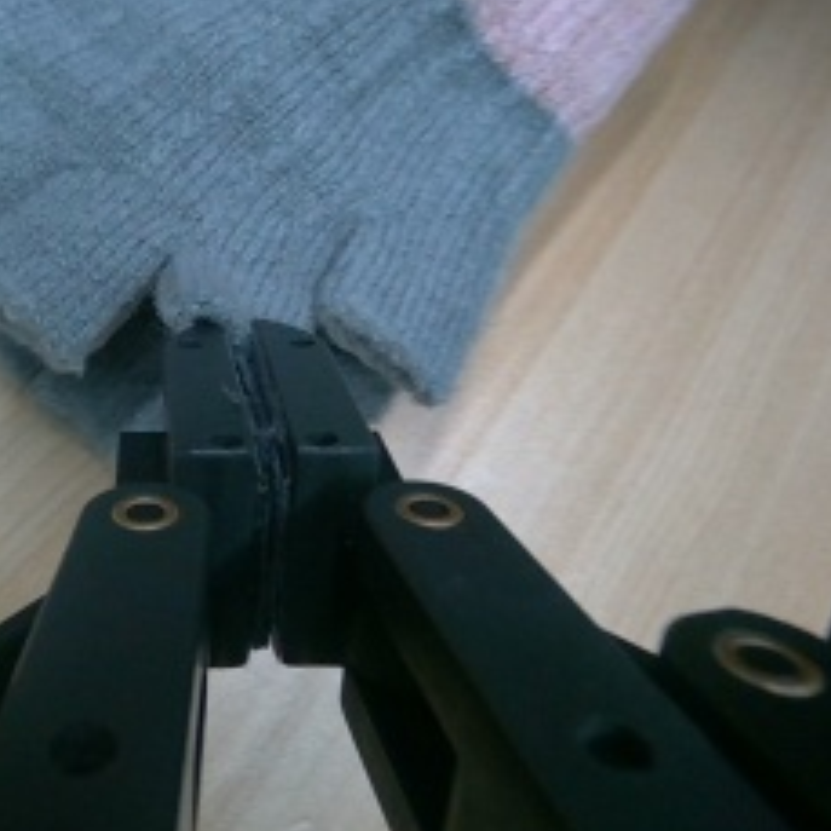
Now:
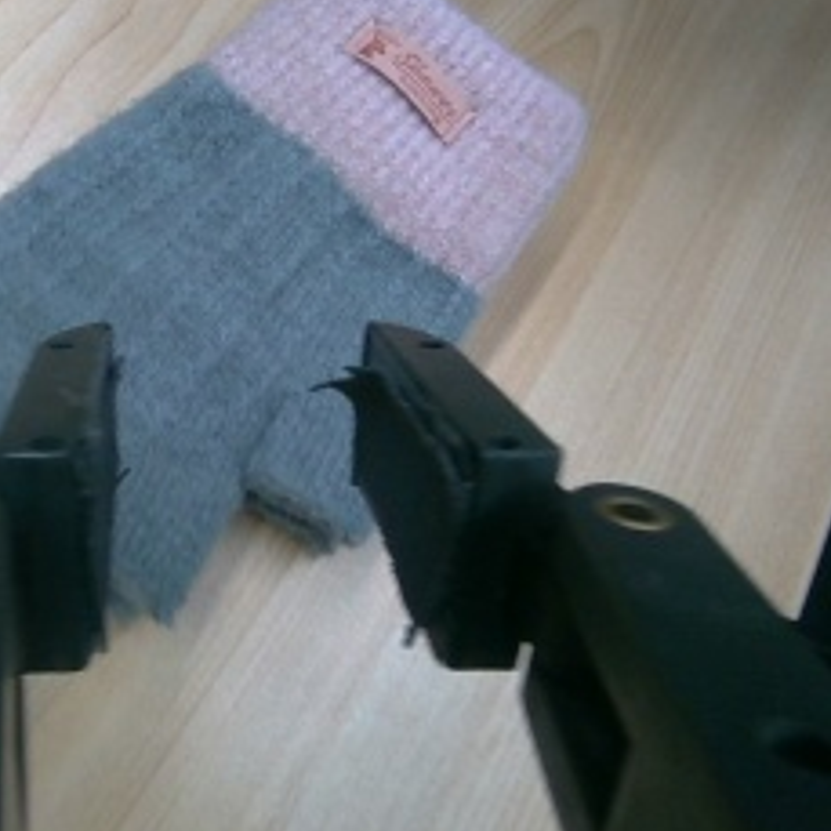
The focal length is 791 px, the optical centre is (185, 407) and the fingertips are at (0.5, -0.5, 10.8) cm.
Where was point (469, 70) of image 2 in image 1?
out of view
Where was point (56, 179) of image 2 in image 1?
out of view
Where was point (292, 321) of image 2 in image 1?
[370, 132]
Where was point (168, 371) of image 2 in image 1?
[227, 163]
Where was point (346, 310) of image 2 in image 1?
[426, 134]
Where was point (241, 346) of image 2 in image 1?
[316, 147]
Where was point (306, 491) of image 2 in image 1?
[388, 331]
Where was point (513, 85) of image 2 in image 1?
out of view
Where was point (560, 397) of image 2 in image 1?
[625, 283]
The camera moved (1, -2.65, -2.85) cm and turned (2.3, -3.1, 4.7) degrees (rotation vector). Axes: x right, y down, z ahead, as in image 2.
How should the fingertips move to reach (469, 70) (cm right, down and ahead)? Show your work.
In image 1: out of view, so can't triangulate
Depth by eye ≈ 18.2 cm
Right of the camera = (x − centre x) × depth / focal length = (469 − 185) × 18.2 / 791 = 6.5 cm
Down from the camera = (y − centre y) × depth / focal length = (70 − 407) × 18.2 / 791 = -7.8 cm
From the fingertips = (right, down, depth) − fingertips = (6.5, -7.8, 18.2) − (0.5, -0.5, 10.8) = (6.0, -7.3, 7.4) cm
Between the fingers? no
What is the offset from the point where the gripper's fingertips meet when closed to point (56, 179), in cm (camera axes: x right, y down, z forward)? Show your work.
In image 1: out of view, so can't triangulate
Depth by eye ≈ 18.3 cm
Right of the camera = (x − centre x) × depth / focal length = (56 − 185) × 18.3 / 791 = -3.0 cm
Down from the camera = (y − centre y) × depth / focal length = (179 − 407) × 18.3 / 791 = -5.3 cm
From the fingertips = (right, down, depth) − fingertips = (-3.0, -5.3, 18.3) − (0.5, -0.5, 10.8) = (-3.5, -4.8, 7.5) cm
Between the fingers? no
